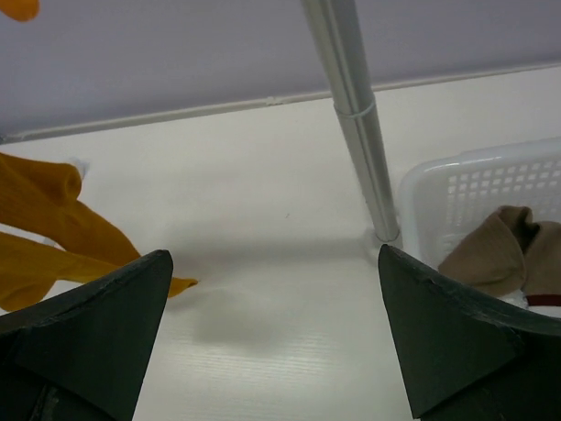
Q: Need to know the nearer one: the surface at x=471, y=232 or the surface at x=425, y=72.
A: the surface at x=471, y=232
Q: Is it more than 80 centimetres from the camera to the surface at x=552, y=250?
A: no
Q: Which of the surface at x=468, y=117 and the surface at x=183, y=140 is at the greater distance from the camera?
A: the surface at x=183, y=140
